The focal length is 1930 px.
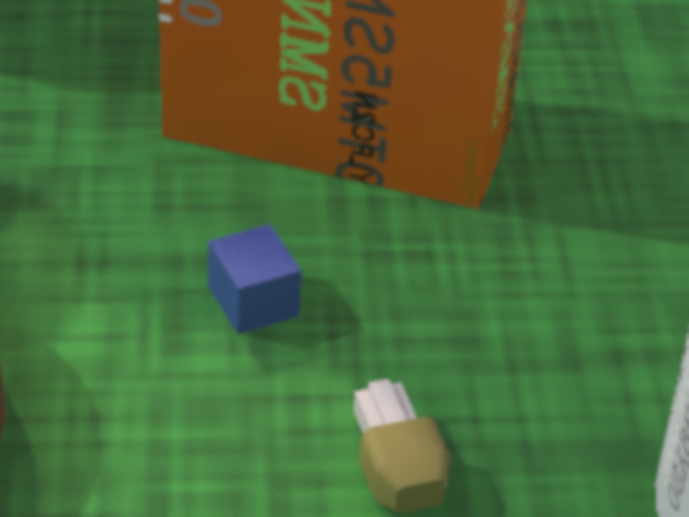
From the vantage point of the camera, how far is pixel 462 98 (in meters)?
0.508

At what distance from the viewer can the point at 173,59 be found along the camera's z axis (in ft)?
1.737

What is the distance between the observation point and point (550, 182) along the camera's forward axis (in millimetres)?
542

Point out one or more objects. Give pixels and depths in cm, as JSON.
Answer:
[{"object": "plug", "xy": [399, 450], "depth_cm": 44.5}, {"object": "block", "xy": [254, 278], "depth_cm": 48.4}]

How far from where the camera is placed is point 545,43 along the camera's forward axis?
0.593 metres
